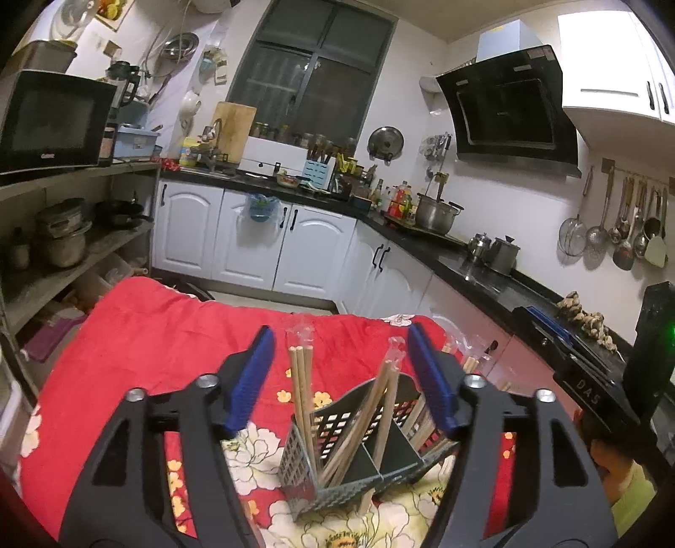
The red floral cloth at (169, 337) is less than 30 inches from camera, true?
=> Yes
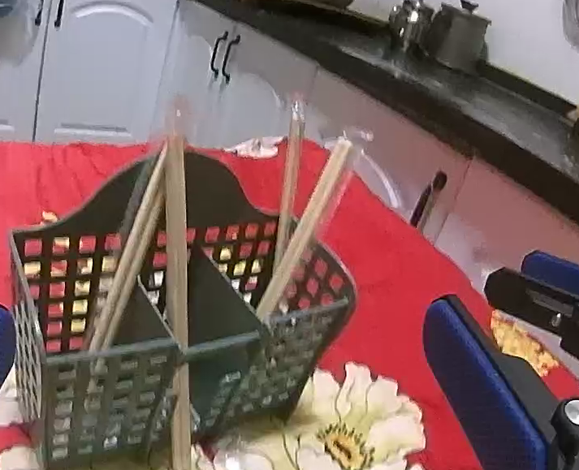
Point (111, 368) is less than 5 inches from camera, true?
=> No
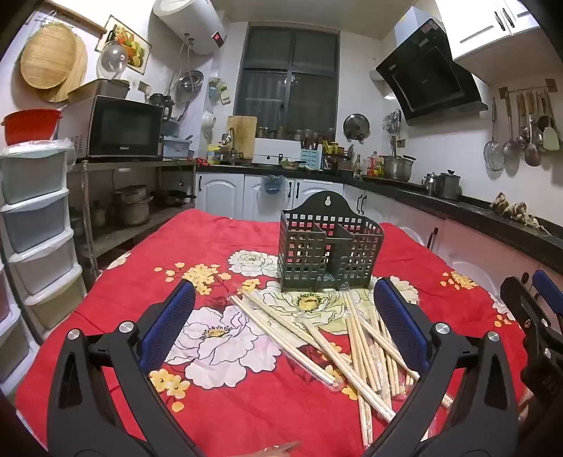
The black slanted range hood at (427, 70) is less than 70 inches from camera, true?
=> Yes
